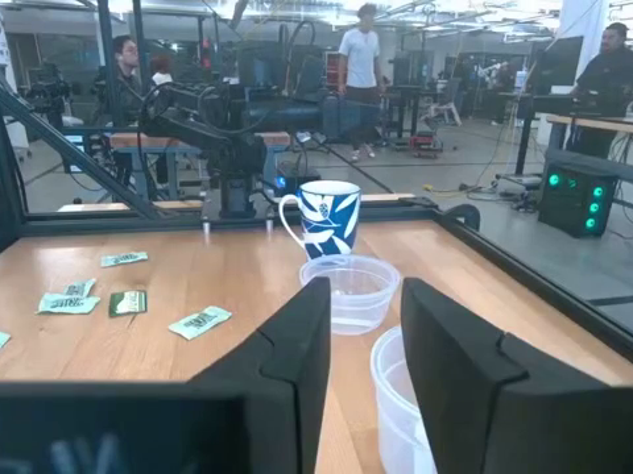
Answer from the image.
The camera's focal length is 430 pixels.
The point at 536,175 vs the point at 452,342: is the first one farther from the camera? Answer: yes
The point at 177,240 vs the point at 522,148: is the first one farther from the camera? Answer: no
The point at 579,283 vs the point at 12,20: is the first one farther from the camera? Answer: no
